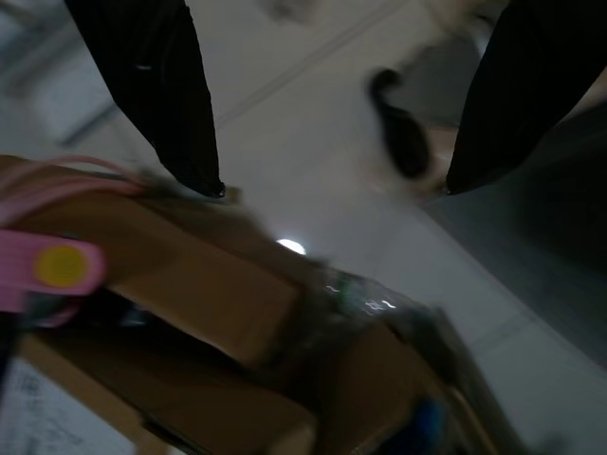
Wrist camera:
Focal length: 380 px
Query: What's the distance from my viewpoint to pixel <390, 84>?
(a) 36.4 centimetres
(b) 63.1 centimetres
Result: b
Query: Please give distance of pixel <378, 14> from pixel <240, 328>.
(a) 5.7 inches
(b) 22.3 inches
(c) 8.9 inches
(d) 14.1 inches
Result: b
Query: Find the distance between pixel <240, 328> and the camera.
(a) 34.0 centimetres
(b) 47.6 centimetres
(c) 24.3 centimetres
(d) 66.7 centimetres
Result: a
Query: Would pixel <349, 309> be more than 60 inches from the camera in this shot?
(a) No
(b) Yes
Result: a
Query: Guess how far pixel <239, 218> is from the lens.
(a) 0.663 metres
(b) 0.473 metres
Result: a
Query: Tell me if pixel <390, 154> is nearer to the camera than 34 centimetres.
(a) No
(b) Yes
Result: a
